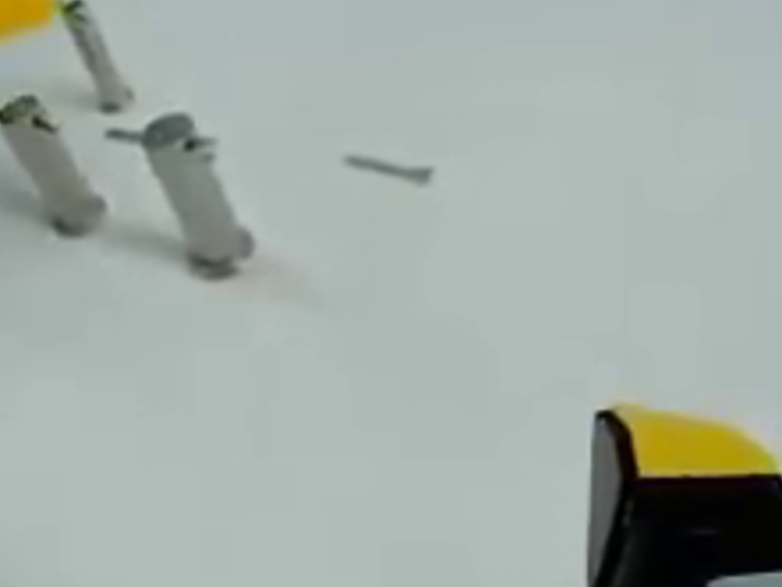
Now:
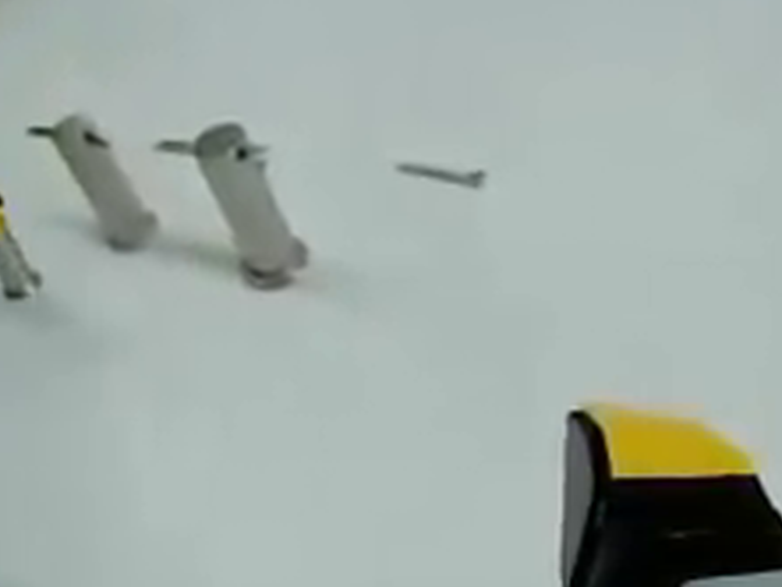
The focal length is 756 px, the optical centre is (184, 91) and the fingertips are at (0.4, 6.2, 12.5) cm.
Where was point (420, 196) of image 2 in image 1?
[367, 190]
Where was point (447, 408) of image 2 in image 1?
[392, 404]
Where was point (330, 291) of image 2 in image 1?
[277, 283]
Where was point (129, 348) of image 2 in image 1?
[75, 333]
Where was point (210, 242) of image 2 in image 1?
[157, 229]
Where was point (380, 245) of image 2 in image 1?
[327, 239]
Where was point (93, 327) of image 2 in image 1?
[39, 311]
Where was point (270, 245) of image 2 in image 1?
[217, 235]
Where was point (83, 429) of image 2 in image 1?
[29, 414]
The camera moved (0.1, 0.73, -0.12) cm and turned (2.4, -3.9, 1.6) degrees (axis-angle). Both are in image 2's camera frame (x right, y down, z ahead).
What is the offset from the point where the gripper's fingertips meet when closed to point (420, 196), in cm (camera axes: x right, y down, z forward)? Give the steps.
In image 1: (367, 190)
Lens distortion: too large to triangulate
Depth by eye ≈ 28.5 cm
Right of the camera ≈ 9.2 cm
Down from the camera ≈ 4.1 cm
Offset = (right, down, depth) - fingertips = (9.2, 4.1, 28.5) - (0.4, 6.2, 12.5) = (8.8, -2.1, 16.0) cm
Would the fingertips close on that exact spot? no
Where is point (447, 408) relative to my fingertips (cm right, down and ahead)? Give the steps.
In image 1: (392, 404)
Lens distortion: too large to triangulate
Depth by eye ≈ 20.2 cm
Right of the camera ≈ 7.8 cm
Down from the camera ≈ 9.5 cm
Offset = (right, down, depth) - fingertips = (7.8, 9.5, 20.2) - (0.4, 6.2, 12.5) = (7.4, 3.3, 7.7) cm
Would the fingertips close on that exact spot? no
